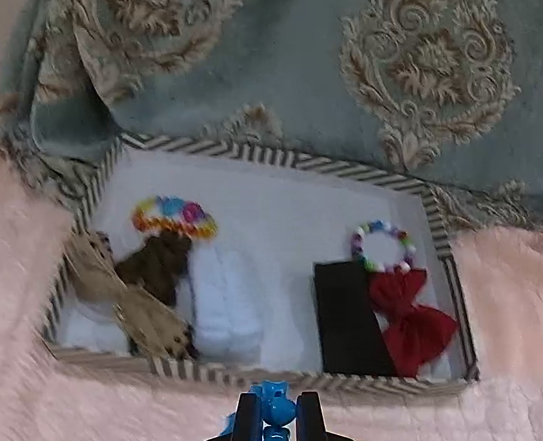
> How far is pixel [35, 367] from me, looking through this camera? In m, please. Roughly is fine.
Seen from the camera, pixel [35, 367] lies at a depth of 0.24m.
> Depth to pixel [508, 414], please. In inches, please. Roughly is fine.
From the lens, pixel [508, 414] is about 11in away.
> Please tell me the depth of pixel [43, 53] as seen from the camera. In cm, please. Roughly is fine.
The depth of pixel [43, 53] is 34cm.
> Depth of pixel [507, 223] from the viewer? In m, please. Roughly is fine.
Pixel [507, 223] appears at a camera distance of 0.42m.
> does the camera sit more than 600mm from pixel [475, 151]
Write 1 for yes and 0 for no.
0
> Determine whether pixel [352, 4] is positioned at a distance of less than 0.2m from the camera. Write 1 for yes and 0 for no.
0
